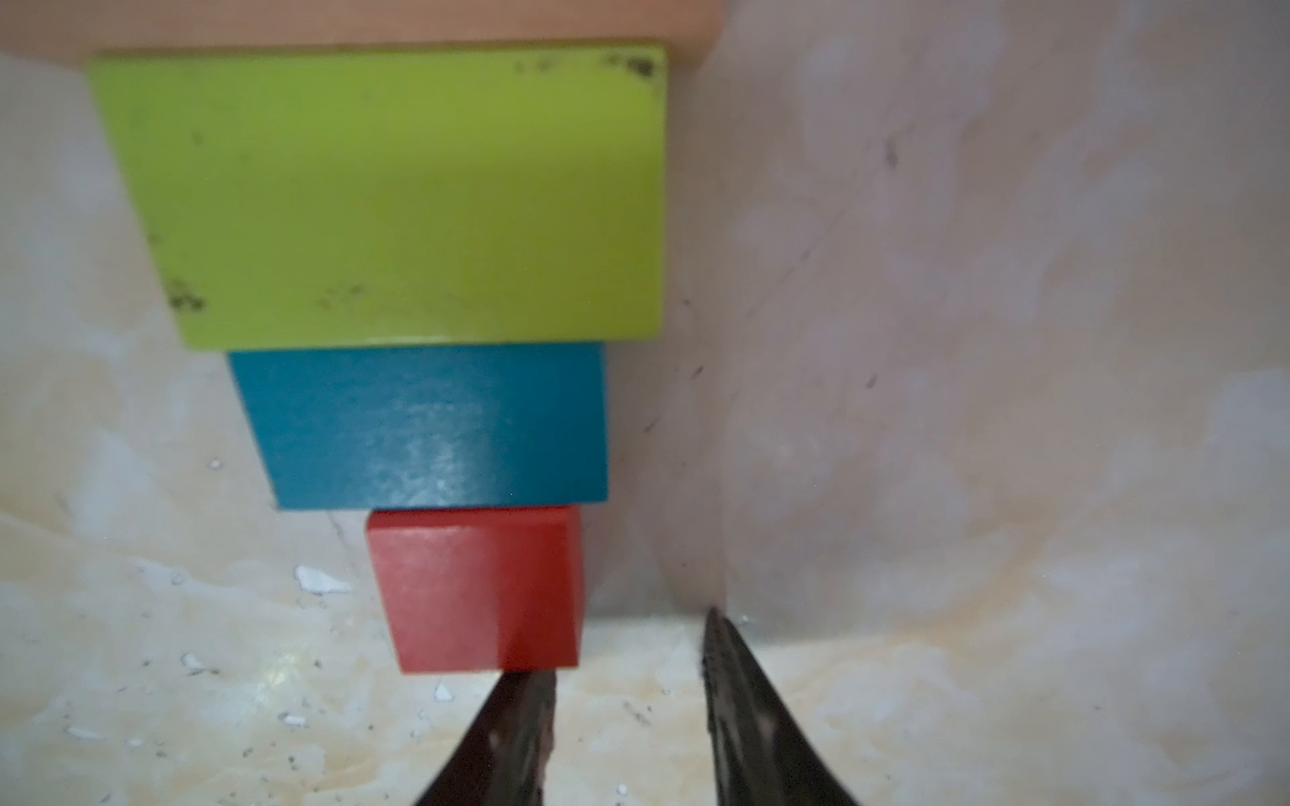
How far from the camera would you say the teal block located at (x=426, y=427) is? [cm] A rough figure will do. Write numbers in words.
Six centimetres
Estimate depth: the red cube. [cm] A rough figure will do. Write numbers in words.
Seven centimetres
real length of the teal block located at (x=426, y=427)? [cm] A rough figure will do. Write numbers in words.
Five centimetres
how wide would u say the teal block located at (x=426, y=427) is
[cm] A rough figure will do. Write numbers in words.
Two centimetres
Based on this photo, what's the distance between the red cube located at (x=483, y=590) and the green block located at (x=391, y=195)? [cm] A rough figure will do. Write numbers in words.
Five centimetres
